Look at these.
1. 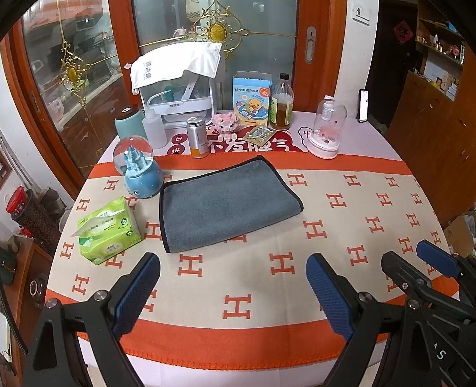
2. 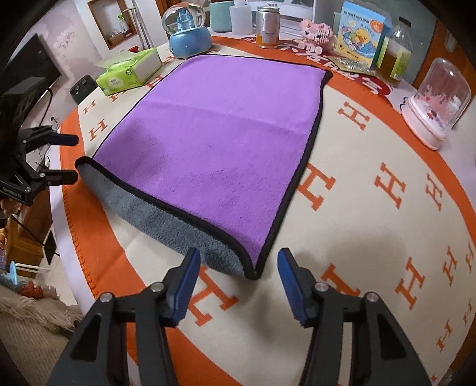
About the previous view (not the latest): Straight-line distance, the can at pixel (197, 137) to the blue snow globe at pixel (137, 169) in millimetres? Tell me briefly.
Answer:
I'd say 177 mm.
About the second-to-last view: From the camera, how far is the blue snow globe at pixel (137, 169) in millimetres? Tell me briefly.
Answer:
That's 403 mm.
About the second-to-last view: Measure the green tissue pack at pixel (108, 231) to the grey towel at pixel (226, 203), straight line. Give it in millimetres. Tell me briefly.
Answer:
I'd say 256 mm.
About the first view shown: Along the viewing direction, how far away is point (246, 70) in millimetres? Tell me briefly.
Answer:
It's about 664 mm away.
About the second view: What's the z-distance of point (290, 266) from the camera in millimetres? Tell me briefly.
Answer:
Approximately 96 mm.
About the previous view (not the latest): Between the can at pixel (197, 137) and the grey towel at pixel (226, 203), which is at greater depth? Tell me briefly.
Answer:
the can
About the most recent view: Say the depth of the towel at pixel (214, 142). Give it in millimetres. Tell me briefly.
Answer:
About 192 mm from the camera.
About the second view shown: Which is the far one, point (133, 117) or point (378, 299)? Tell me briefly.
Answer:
Point (133, 117).
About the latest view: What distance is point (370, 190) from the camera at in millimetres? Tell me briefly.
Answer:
It's about 160 mm away.
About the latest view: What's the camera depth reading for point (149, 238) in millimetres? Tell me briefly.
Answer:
Point (149, 238) sits about 163 mm away.
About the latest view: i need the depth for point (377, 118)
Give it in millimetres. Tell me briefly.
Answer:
Close to 198 mm.
